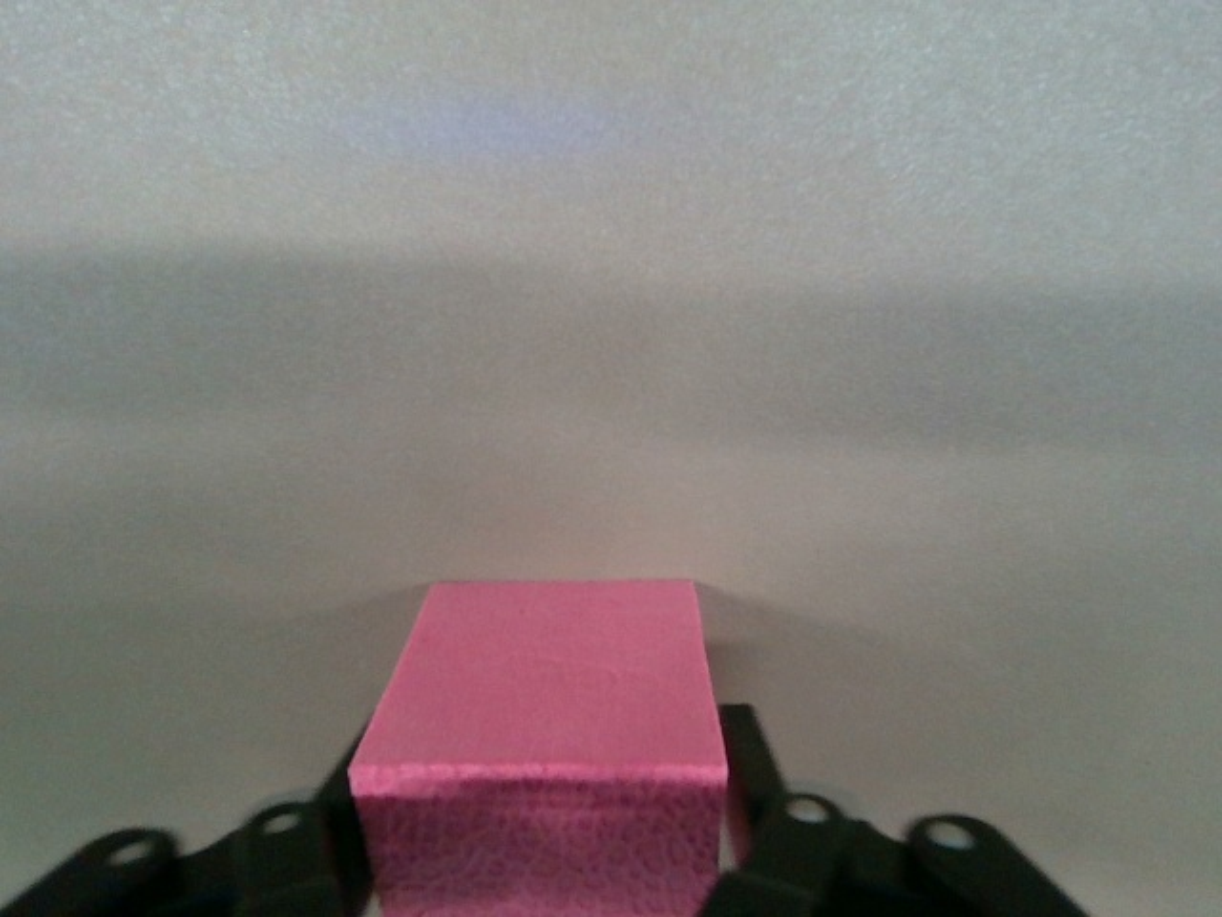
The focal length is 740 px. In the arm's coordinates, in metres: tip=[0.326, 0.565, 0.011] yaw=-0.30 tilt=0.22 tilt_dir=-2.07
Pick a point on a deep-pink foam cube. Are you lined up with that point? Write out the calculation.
Deep-pink foam cube: at (545, 709)
Where the gripper would land: (566, 730)
Gap right in the image: about -0.001 m
Gap up in the image: about 0.029 m
Image right, in the arm's axes = (cos(yaw), sin(yaw)) = (cos(-0.30), sin(-0.30)) = (0.955, -0.296)
Image up, in the arm's axes = (-sin(yaw), cos(yaw)) = (0.296, 0.955)
Move = gap right * image right + gap up * image up = -0.001 * (0.955, -0.296) + 0.029 * (0.296, 0.955) = (0.008, 0.028) m
Goal = tip + move = (0.326, 0.565) + (0.008, 0.028) = (0.334, 0.593) m
Length of the move = sqrt(0.008^2 + 0.028^2) = 0.029 m
Lined up (within 0.02 m)? 0.029 >= 0.02, so no
